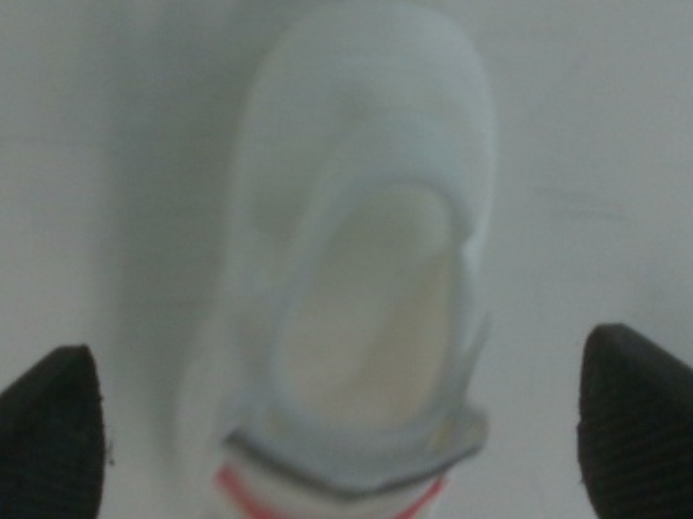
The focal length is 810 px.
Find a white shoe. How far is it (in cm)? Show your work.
Location: (327, 419)
Endpoints: (224, 255), (477, 262)
Size in pixels = √((477 - 224)² + (262 - 255)²) = 253 px
Physical size ≈ 4.9 cm
Depth = focal length · physical size / size in pixels = 810 · 4.9 / 253 = 15.7 cm
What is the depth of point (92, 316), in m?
0.166
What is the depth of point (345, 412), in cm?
15.3
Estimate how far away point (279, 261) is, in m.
0.151
